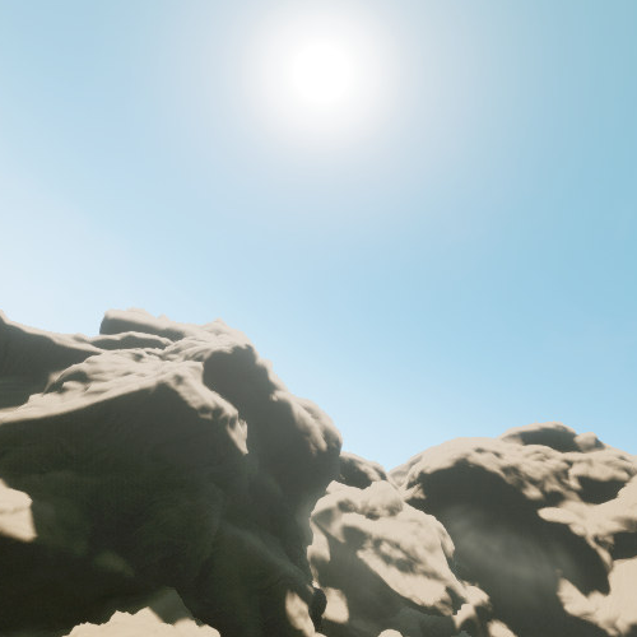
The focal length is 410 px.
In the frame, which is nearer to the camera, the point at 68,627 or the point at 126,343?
the point at 68,627

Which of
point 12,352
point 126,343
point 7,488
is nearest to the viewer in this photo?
point 7,488

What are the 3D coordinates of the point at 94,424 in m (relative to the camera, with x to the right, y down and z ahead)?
(-23.15, 11.47, 43.67)

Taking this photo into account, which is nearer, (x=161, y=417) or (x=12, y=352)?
(x=161, y=417)

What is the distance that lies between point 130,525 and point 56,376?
21.0 meters

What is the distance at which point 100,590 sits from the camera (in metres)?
33.3

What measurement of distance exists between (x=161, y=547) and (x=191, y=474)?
9164mm

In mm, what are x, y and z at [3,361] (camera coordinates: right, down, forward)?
(-39484, 5898, 54389)

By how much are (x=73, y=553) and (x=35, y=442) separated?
463 inches

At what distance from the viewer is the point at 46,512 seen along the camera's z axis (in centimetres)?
3363

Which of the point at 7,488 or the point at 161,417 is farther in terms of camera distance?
the point at 161,417

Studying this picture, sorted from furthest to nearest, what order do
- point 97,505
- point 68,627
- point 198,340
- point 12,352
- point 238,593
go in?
point 198,340 → point 12,352 → point 238,593 → point 97,505 → point 68,627

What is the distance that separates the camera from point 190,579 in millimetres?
39363

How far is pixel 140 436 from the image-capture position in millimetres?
43567

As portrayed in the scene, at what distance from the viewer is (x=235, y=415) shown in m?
52.3

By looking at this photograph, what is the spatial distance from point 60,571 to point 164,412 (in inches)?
686

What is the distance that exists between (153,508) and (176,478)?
4.21m

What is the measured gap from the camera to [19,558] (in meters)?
30.1

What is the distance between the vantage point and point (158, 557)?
122 ft

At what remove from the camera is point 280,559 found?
1916 inches

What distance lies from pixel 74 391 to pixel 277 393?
96.3ft

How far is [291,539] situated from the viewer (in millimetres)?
58527

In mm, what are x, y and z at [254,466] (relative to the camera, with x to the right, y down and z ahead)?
(-8609, 20630, 54860)
